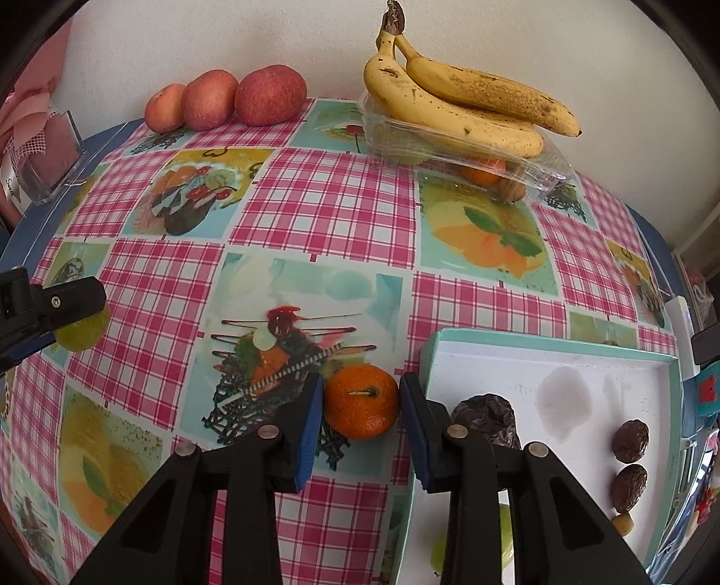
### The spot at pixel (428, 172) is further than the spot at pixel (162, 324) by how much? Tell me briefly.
Estimated 6.8 centimetres.

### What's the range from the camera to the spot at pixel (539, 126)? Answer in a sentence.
I'd say 18.4 centimetres.

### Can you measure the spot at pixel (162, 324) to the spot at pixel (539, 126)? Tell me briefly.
Just about 35.9 centimetres.

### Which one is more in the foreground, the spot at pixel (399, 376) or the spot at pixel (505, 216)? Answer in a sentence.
The nearer one is the spot at pixel (399, 376).

